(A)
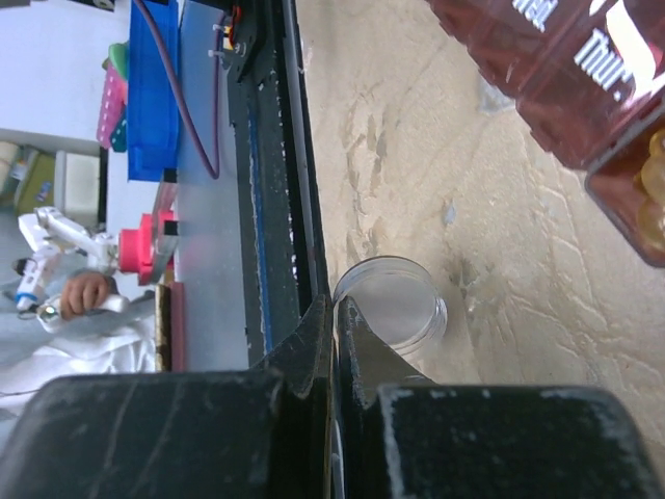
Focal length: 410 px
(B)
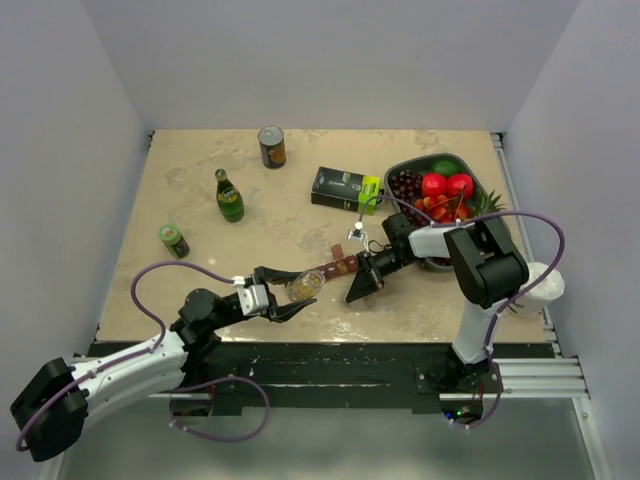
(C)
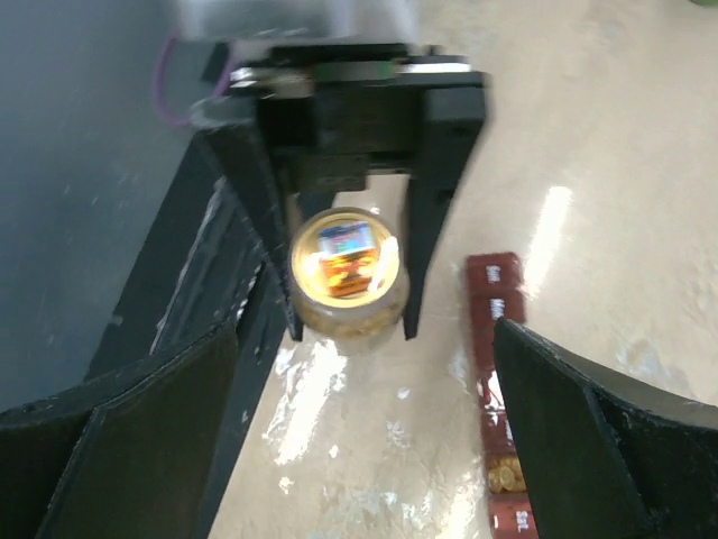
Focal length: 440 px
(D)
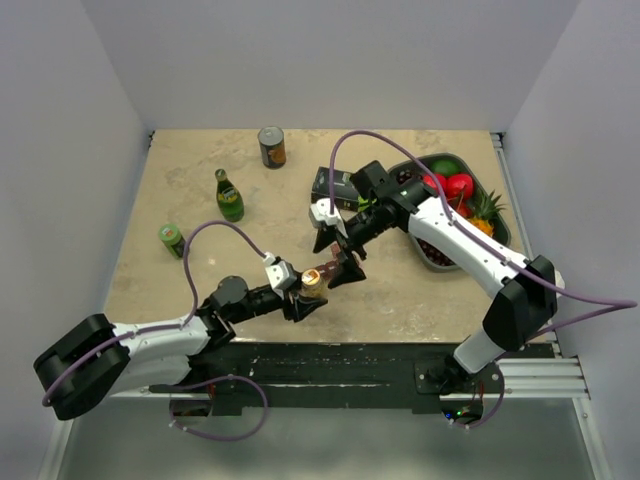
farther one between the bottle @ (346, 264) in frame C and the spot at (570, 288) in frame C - The spot at (570, 288) in frame C
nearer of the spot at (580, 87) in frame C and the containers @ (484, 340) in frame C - The containers @ (484, 340) in frame C
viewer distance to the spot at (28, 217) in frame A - 966 millimeters
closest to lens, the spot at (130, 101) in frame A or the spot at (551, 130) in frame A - The spot at (551, 130) in frame A
